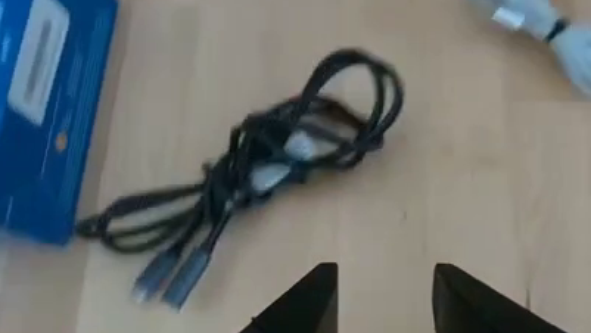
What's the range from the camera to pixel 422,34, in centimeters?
Estimated at 29.9 cm.
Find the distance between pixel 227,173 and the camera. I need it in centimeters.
25.7 cm or so.
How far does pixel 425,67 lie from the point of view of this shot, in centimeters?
I'd say 29.2 cm.
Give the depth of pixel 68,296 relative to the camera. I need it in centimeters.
Its depth is about 28.5 cm.
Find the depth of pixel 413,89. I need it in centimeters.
28.8 cm, roughly.
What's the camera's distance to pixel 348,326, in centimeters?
25.9 cm or so.
